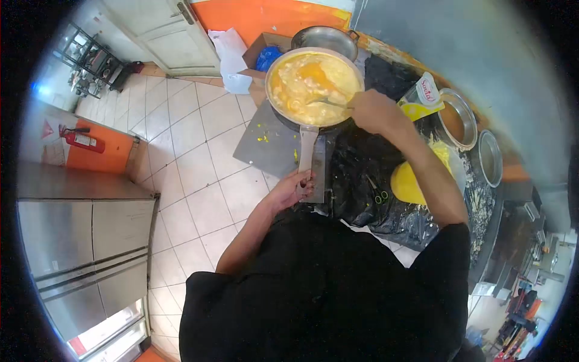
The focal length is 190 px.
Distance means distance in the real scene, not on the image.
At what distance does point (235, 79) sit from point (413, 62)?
4.183 ft

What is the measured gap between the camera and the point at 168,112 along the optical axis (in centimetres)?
140.7

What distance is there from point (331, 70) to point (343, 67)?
0.046 meters

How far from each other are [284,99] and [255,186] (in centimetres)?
106.6

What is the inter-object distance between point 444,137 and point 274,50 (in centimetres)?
110.4

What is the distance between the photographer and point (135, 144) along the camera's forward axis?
139.3 cm

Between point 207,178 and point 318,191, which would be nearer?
point 318,191

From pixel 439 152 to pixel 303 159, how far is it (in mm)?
458

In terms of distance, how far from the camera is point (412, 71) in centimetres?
69.0

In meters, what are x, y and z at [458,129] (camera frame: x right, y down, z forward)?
(0.830, -0.305, 0.658)

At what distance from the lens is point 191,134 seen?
1462mm

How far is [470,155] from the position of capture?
26.09 inches

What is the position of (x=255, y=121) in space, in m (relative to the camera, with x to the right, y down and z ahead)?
(-0.174, -0.270, 0.703)

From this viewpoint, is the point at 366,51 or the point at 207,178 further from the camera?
the point at 207,178

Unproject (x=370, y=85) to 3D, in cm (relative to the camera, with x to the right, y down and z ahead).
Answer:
(32.1, -46.5, 69.8)

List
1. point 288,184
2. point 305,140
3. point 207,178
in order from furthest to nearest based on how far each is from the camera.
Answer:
point 207,178
point 305,140
point 288,184

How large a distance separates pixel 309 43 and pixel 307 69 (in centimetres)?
31.2

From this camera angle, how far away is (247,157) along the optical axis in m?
0.695

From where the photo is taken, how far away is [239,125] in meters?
1.505

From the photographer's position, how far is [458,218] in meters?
0.234

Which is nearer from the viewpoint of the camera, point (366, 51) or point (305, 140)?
point (305, 140)

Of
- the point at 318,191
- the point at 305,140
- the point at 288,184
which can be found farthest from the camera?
the point at 318,191

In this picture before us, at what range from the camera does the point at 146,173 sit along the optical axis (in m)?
1.429
